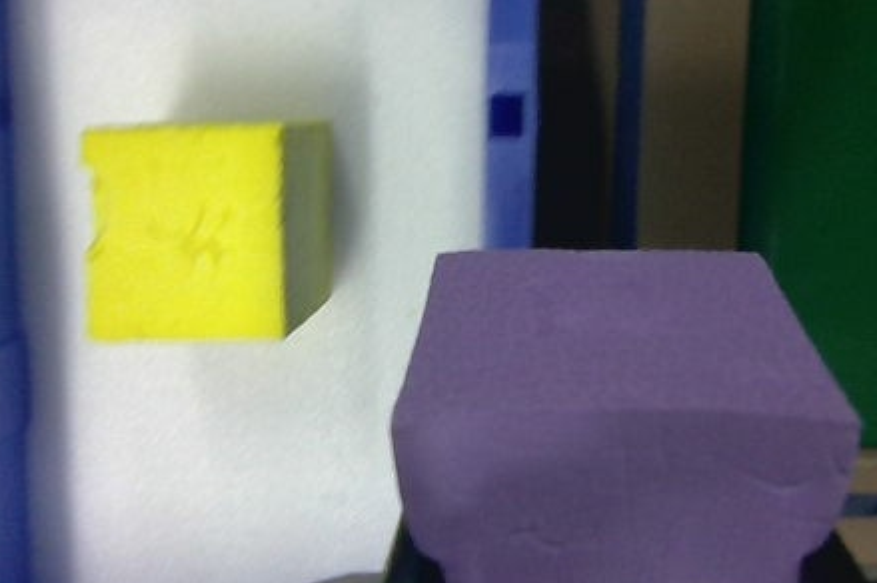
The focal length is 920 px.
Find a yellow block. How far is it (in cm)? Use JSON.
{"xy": [212, 210], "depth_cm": 26.7}
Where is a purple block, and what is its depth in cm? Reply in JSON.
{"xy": [626, 430], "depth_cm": 11.9}
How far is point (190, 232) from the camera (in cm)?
26.7
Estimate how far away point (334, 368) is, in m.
0.33
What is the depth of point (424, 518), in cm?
12.1
